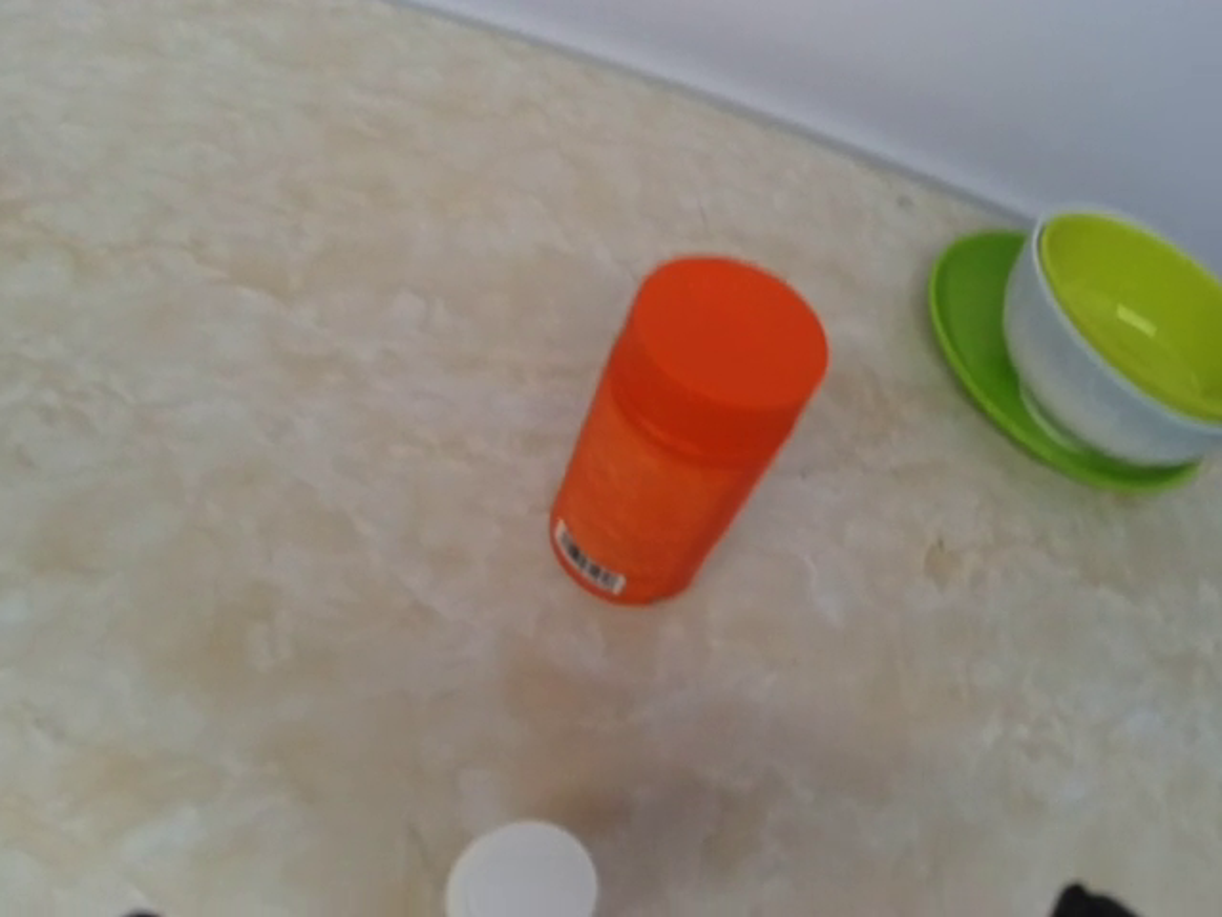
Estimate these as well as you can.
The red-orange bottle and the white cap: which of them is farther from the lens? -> red-orange bottle
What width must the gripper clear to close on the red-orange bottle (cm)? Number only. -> 4.8
